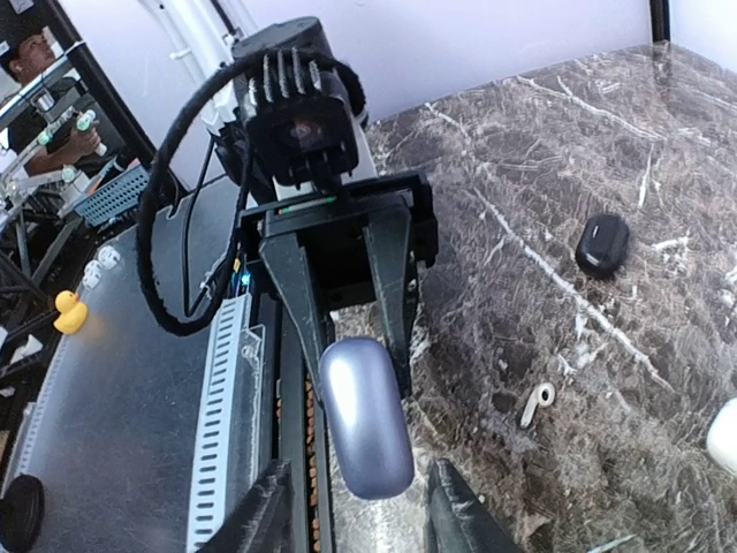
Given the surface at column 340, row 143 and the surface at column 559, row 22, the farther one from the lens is the surface at column 559, row 22.
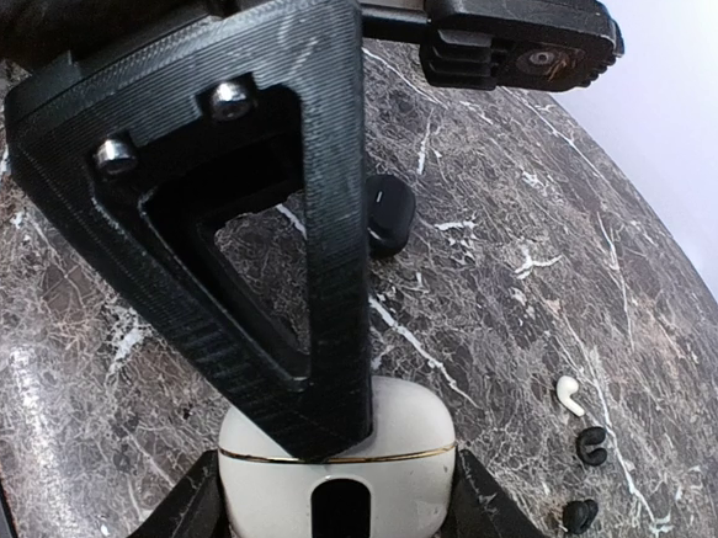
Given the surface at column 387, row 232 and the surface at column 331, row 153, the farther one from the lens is the surface at column 387, row 232.
